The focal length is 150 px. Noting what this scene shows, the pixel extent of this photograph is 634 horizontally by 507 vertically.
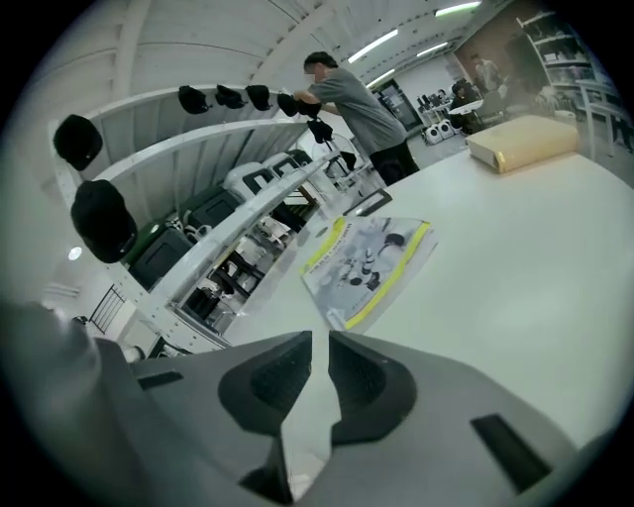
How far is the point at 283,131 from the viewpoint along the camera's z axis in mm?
1011

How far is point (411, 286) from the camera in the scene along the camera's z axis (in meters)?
0.162

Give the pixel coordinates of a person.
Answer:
(356, 108)

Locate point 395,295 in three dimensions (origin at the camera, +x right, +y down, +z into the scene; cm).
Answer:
(9.3, 4.9, 16.8)

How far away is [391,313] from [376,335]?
0.030m

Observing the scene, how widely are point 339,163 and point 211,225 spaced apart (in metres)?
2.470

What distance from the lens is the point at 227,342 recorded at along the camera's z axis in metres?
0.697

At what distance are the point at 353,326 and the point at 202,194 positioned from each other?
793mm

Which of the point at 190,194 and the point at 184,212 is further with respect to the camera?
the point at 190,194

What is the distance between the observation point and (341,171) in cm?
242.8

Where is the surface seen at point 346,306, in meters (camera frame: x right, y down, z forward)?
(0.039, 0.074, 0.209)

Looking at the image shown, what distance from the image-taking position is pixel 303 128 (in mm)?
1214

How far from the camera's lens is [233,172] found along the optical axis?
704 mm

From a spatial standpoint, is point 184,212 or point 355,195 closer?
point 184,212

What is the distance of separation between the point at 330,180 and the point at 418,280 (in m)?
2.113

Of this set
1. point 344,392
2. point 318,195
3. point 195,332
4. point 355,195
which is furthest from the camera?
point 318,195

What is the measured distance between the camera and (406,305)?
150 millimetres

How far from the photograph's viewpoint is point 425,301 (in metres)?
0.138
